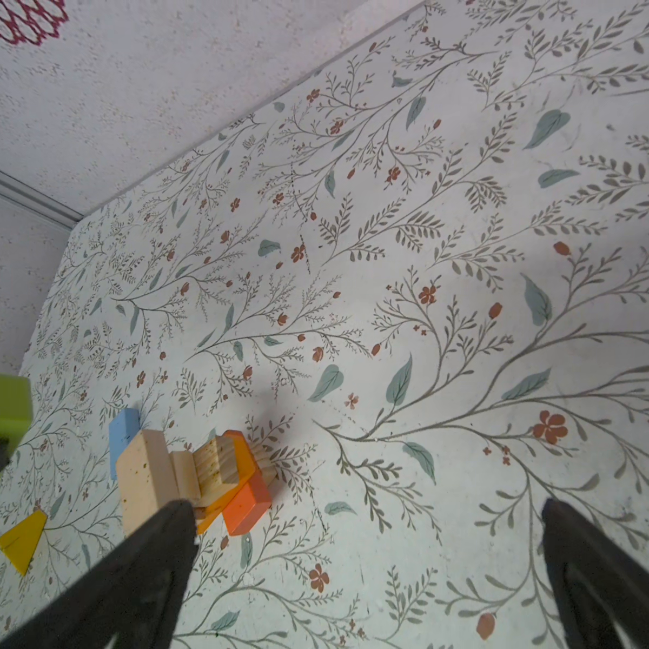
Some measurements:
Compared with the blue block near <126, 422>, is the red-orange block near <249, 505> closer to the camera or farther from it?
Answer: Closer
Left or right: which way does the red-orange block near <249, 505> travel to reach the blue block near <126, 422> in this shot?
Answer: Left
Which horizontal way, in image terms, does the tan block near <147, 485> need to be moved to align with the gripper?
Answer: Right
